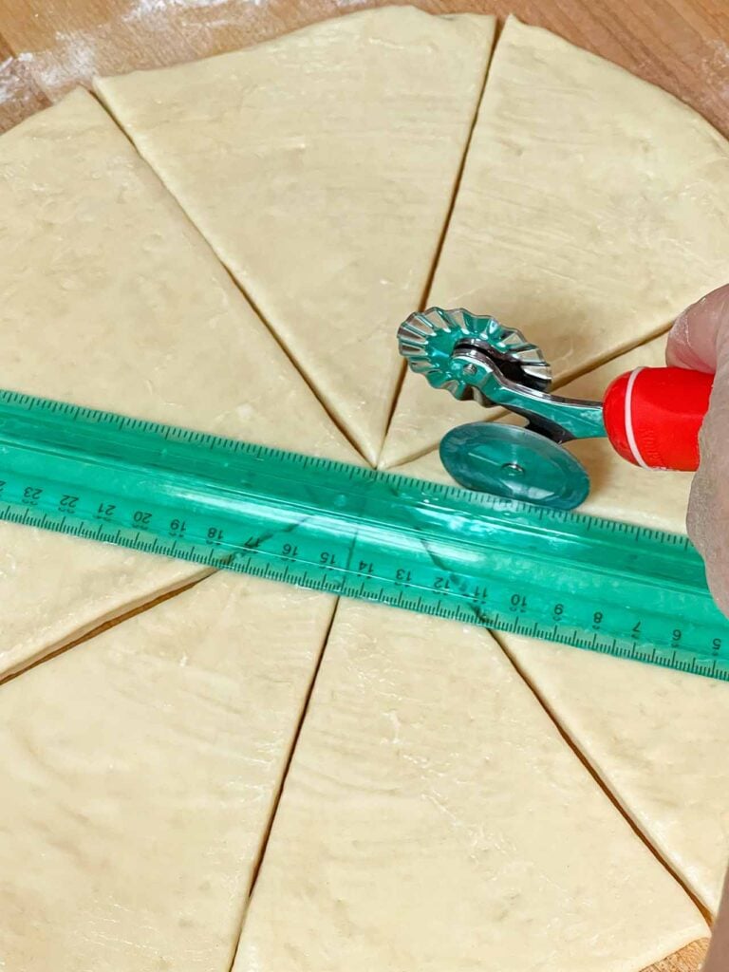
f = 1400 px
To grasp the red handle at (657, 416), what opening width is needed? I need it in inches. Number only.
1.1
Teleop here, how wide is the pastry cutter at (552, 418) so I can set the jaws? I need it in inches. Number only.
1.5
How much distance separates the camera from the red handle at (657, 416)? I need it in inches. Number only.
12.7
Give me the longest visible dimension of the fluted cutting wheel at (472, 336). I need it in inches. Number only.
1.5
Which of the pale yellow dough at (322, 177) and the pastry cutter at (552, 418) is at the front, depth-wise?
pastry cutter
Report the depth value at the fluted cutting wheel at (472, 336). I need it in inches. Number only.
13.5
